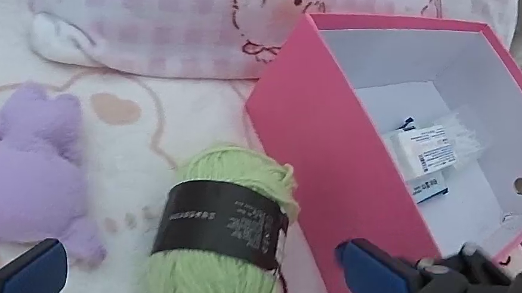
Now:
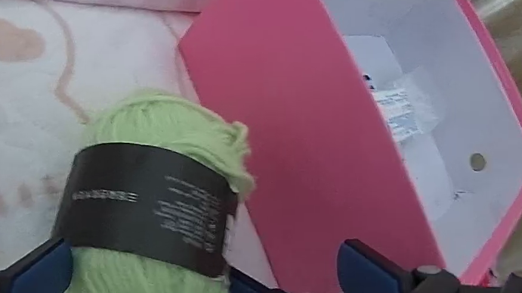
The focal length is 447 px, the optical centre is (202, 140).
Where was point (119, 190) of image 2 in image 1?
[203, 211]
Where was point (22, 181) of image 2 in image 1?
[127, 211]
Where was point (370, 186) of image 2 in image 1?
[384, 203]
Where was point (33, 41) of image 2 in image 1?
[132, 109]
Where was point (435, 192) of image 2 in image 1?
[481, 216]
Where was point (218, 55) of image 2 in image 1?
[274, 112]
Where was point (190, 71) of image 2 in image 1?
[255, 126]
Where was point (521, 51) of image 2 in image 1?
out of view
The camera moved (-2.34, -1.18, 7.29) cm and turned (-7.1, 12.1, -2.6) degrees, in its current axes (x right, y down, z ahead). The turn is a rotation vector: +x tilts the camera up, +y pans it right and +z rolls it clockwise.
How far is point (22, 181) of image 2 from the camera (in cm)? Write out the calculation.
Match in image 1: (127, 211)
Lens distortion: too large to triangulate
Estimated depth ≈ 19.4 cm
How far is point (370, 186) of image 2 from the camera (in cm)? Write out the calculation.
Match in image 1: (384, 203)
Lens distortion: too large to triangulate
Estimated depth ≈ 18.6 cm
